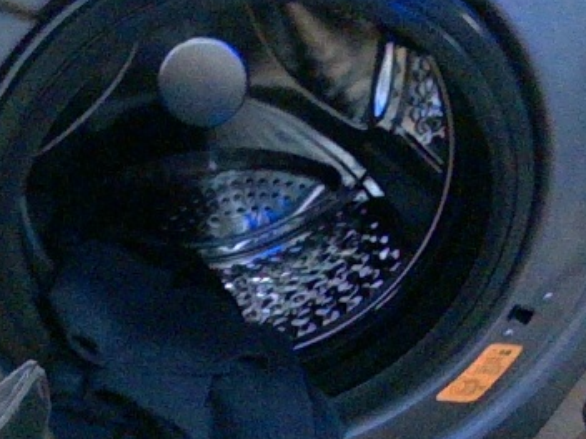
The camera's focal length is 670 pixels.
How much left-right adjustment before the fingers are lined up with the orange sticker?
right 17.5 cm
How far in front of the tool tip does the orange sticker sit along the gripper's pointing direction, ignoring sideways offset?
31.8 cm
